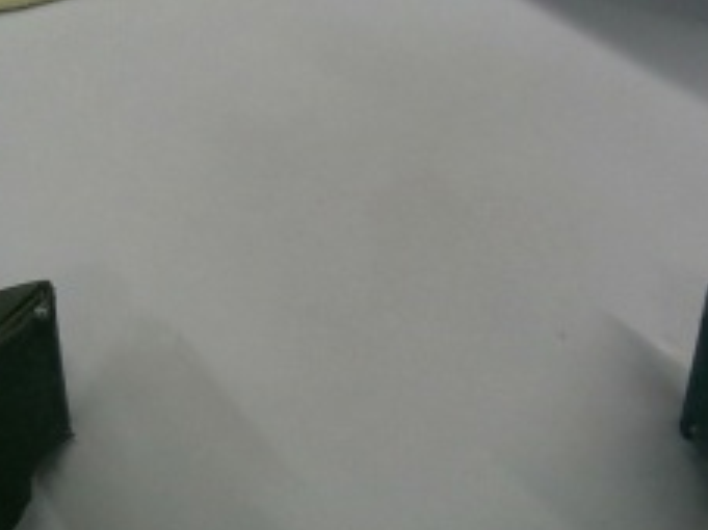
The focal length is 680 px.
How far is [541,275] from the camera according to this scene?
4.35 inches

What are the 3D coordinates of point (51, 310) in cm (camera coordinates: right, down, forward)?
(-3.7, 0.6, 8.1)

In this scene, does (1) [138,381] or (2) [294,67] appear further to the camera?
(2) [294,67]

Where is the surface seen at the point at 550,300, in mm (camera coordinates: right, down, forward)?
(31, 6, 109)

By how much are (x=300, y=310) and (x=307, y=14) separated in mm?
65

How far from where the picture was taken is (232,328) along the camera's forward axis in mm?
104

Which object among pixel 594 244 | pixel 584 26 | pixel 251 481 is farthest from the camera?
pixel 584 26

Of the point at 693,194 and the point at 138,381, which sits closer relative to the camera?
the point at 138,381

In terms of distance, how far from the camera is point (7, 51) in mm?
129

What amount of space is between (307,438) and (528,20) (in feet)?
0.308

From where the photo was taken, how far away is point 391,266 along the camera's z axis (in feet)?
0.362

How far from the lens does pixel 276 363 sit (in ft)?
0.333

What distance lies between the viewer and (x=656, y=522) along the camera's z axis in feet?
0.309

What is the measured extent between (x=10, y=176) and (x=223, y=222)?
1.54 inches

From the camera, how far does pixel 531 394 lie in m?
0.101

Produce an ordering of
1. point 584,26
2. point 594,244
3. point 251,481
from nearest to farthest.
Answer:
point 251,481, point 594,244, point 584,26

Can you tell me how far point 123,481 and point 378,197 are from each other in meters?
0.060

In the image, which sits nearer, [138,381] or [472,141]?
[138,381]

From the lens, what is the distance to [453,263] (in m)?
0.111

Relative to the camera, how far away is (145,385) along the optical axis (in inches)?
3.90

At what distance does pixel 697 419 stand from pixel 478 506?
30 millimetres

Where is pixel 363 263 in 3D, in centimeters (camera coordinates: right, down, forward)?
(0.1, 0.0, 11.0)

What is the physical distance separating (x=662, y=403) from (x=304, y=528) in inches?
2.17
